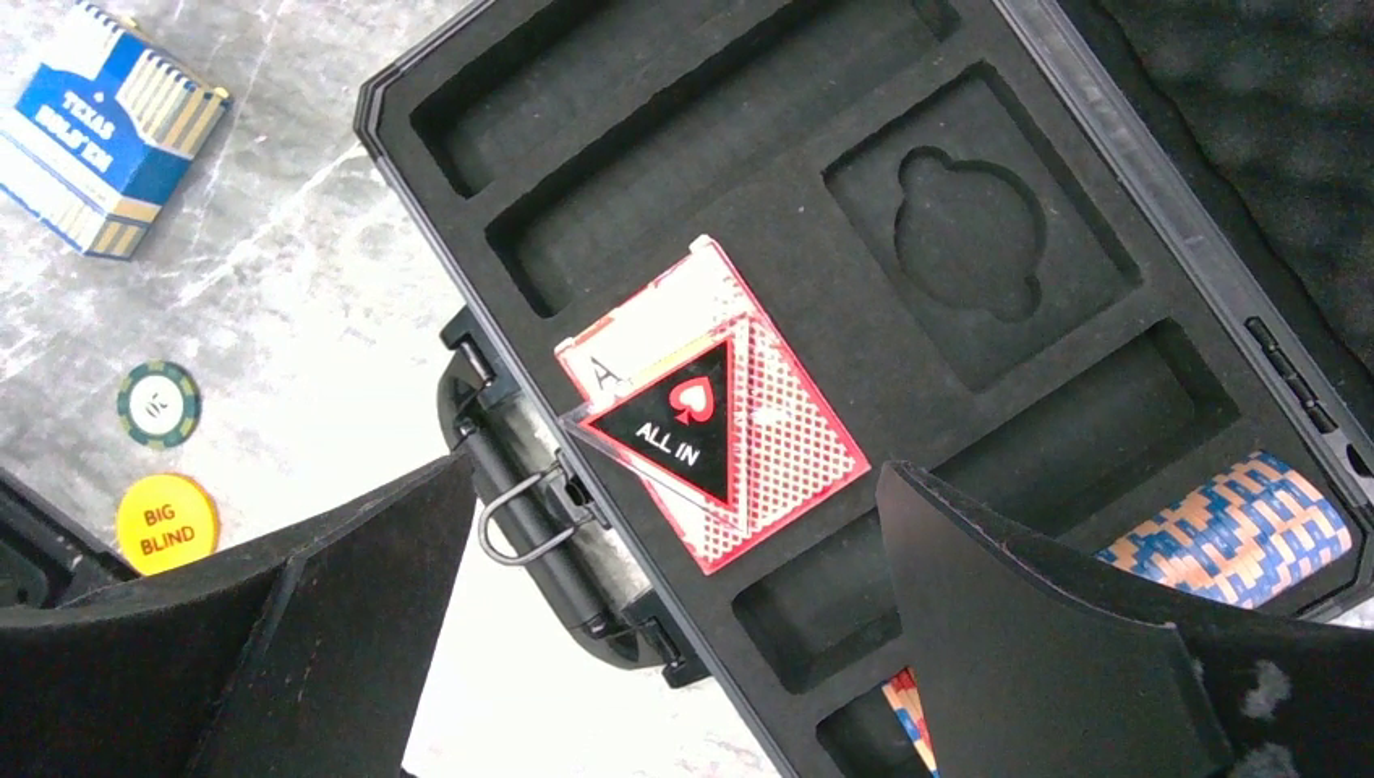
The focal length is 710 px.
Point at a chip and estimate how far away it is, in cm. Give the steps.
Location: (159, 396)
Edge pixels: (158, 360), (158, 448)
Span in the image = 448 − 360 = 88 px
True span ≈ 4.0 cm
Depth = focal length × true span / span in the image = 710 × 4.0 / 88 = 32.3 cm
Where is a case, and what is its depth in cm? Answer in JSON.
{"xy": [1071, 363], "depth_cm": 22.7}
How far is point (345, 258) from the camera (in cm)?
31.1
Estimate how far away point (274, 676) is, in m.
0.082
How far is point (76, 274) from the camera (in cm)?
32.7
